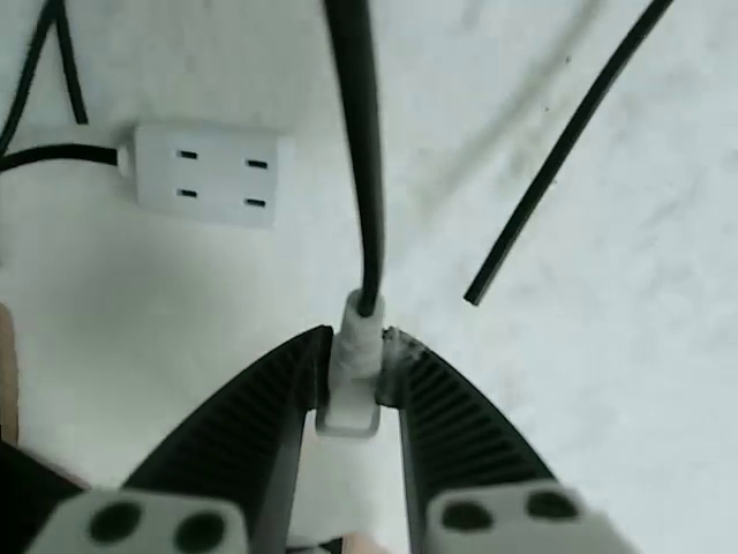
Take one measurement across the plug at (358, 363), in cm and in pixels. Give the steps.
Actual size ≈ 1.2 cm
Edges: (330, 361), (381, 366)
Apparent size = √((381 − 330)² + (366 − 361)²) = 51 px
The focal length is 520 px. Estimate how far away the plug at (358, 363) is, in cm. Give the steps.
Depth = focal length × actual size / apparent size = 520 × 1.2 / 51 = 12.2 cm
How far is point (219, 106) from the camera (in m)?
0.174
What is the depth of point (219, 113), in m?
0.175
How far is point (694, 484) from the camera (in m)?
0.223
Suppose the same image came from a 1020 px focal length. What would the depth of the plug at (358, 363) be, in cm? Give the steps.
Depth = focal length × actual size / apparent size = 1020 × 1.2 / 51 = 24.0 cm
